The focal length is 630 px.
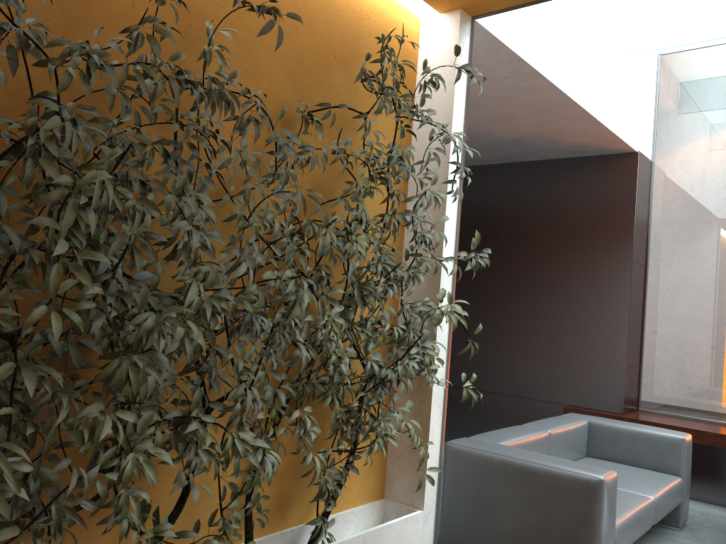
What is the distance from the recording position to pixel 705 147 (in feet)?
19.2

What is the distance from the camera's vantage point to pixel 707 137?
584cm

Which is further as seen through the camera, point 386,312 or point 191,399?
point 386,312

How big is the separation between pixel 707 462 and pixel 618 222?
7.15 feet

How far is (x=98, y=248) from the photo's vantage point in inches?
69.7

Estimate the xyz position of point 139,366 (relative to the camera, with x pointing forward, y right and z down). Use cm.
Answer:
(176, -63, 27)

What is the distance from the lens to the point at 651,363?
5.97 metres

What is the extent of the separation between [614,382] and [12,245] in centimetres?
531

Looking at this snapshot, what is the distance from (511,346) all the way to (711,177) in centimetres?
243

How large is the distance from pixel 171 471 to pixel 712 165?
5.53 m

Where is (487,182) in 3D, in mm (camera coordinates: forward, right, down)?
(6705, 1327, -956)

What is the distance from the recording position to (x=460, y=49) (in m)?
3.02

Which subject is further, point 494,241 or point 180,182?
point 494,241

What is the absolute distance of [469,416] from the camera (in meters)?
6.61

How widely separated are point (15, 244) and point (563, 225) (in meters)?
5.39

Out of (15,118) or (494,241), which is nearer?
(15,118)

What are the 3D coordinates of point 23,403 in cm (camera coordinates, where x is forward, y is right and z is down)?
(172, -93, 36)

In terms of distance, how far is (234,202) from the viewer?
2391 mm

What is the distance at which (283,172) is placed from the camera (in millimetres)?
2012

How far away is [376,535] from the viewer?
287 cm

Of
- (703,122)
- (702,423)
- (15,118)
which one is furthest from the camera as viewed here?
(703,122)

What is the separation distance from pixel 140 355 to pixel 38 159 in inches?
23.8

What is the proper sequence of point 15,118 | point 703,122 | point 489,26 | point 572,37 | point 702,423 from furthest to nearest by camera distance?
point 703,122
point 702,423
point 572,37
point 489,26
point 15,118
